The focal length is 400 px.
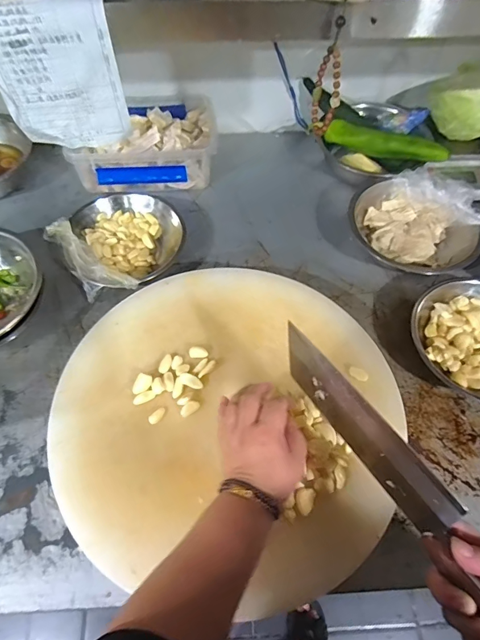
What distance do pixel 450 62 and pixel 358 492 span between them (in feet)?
2.493

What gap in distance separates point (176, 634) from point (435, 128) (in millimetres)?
859

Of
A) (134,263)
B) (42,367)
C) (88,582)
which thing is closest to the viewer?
(88,582)

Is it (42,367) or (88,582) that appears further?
(42,367)

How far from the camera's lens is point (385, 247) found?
2.184ft

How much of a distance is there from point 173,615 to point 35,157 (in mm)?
786

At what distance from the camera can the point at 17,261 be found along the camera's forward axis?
0.600 metres

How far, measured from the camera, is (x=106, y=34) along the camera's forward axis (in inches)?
16.14

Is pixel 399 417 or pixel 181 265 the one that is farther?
pixel 181 265

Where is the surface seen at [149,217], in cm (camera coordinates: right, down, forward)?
(-15.4, -17.2, 67.5)

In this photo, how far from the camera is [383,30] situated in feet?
2.305

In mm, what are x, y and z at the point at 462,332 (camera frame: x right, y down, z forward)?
(312, 19, 570)

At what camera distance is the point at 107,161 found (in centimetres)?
67.3

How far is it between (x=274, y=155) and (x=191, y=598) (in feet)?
2.444

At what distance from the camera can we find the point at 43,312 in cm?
58.5

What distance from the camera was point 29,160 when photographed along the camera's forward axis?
741 millimetres

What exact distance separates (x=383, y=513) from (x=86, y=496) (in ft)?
1.053

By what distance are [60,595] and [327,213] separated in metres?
0.675

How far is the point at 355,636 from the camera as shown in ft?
3.370

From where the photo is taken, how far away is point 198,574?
0.911ft

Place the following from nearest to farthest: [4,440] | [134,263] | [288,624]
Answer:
[4,440] < [134,263] < [288,624]

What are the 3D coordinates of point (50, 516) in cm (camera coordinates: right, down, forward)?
(-22.5, 23.3, 45.0)

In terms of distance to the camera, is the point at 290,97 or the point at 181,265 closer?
the point at 181,265
